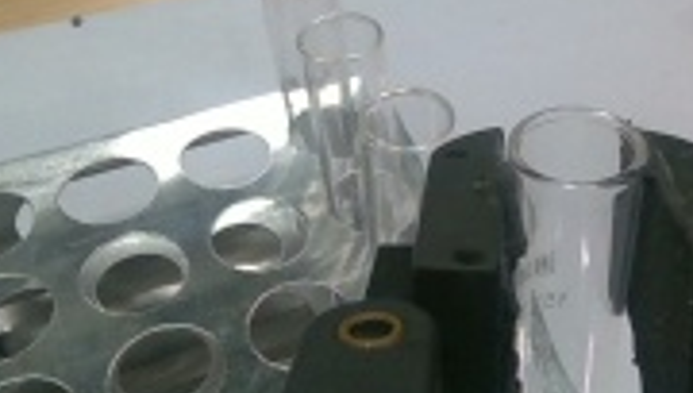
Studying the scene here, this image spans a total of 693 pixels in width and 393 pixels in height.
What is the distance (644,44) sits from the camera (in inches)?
12.99

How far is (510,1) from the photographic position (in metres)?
0.352

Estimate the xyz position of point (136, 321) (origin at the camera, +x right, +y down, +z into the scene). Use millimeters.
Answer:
(-35, 22, 153)

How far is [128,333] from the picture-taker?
15.1 centimetres

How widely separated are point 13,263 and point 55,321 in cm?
1.7

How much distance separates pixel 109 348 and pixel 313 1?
71 mm

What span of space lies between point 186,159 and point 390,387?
0.121 m

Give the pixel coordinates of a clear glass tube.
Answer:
[564, 287]

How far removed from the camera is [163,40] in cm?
33.5

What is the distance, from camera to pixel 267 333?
0.150m

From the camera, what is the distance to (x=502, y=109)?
0.303m

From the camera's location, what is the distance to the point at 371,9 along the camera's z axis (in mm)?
349

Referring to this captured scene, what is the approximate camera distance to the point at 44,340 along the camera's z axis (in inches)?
5.91

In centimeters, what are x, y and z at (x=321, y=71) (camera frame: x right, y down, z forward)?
(-0.4, -2.3, 15.4)

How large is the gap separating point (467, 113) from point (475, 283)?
228mm
